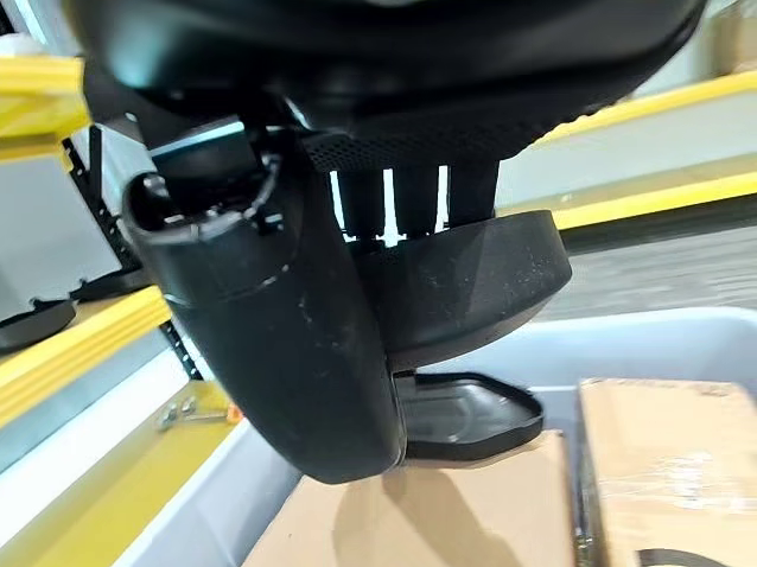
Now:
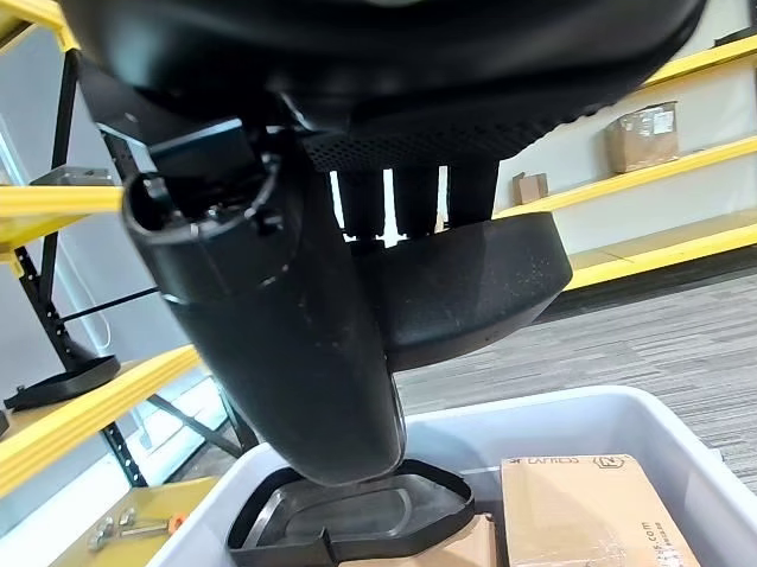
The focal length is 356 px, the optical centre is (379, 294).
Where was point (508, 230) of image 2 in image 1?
on the gripper
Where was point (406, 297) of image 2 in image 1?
moved
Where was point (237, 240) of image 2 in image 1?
on the gripper
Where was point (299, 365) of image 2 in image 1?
on the gripper
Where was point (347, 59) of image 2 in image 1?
on the gripper
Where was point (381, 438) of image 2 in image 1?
on the gripper
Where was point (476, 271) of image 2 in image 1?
moved
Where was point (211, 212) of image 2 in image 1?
on the gripper
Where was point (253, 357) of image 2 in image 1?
on the gripper
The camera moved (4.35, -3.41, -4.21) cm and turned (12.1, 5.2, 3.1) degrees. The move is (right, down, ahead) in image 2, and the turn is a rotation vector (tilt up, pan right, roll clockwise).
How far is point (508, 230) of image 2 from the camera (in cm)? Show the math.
In image 1: it moves with the camera, so can't triangulate
Depth by eye: about 9.0 cm
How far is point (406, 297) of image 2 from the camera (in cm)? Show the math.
In image 1: it moved, so can't triangulate
Depth by eye: about 8.1 cm
